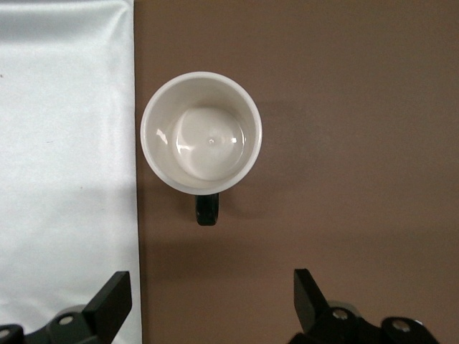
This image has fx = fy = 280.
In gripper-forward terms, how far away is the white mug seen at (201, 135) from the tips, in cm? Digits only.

14.8

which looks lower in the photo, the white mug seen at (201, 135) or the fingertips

the fingertips

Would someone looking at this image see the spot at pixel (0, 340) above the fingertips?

no

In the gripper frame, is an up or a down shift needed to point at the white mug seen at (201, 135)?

up

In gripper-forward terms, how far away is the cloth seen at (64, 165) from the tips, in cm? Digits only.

14.9

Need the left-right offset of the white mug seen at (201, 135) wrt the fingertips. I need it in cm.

2.0 to the left

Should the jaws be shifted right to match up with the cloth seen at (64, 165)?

no

